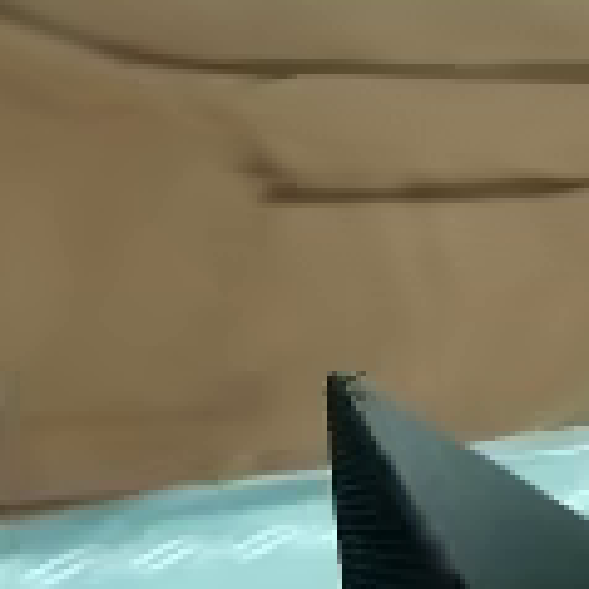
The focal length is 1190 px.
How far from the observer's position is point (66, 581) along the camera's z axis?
1.133 feet

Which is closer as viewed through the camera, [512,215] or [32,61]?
[32,61]

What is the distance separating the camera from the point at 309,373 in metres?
0.392

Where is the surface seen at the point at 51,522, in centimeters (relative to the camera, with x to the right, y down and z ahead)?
(-7.0, 6.6, 34.2)

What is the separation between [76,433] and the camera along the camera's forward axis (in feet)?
1.134

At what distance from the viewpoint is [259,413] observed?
38.2cm

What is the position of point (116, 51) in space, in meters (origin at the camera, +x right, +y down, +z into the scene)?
(-0.053, -0.072, 0.348)

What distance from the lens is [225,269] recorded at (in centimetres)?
37.3

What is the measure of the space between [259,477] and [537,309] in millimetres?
131

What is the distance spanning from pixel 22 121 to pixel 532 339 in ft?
0.693

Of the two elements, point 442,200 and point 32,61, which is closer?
point 32,61

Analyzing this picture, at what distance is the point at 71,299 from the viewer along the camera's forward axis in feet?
1.126

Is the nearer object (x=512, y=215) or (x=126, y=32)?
(x=126, y=32)

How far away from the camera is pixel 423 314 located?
41.9 cm

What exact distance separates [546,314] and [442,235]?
58 millimetres

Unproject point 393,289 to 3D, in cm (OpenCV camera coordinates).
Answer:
(3.4, -0.2, 41.1)

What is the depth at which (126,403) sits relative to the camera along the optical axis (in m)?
0.355

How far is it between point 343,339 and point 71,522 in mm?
110

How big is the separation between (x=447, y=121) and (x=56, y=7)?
0.150 metres

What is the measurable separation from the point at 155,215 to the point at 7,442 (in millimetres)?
81

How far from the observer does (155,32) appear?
1.167 feet
